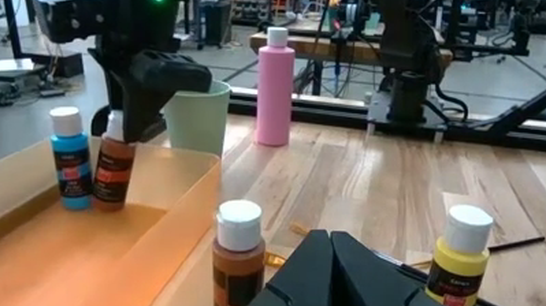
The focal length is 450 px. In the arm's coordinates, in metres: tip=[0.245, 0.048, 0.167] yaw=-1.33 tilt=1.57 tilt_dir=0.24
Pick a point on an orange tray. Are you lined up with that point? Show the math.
Orange tray: pixel (10, 273)
Going straight down, the gripper lands: below the picture
Error right in the picture ≈ -0.224 m
Error up in the picture ≈ 0.205 m
Picture right, in the arm's axes = (cos(yaw), sin(yaw)) = (cos(-1.33), sin(-1.33)) = (0.238, -0.971)
Picture up, in the arm's axes = (-sin(yaw), cos(yaw)) = (0.971, 0.238)
Move = error right * picture right + error up * picture up = -0.224 * (0.238, -0.971) + 0.205 * (0.971, 0.238) = (0.146, 0.266) m
New position = tip + move = (0.245, 0.048) + (0.146, 0.266) = (0.391, 0.314) m
Distance to move = sqrt(0.146^2 + 0.266^2) = 0.303 m
Lined up (within 0.02 m)? 0.303 >= 0.02, so no
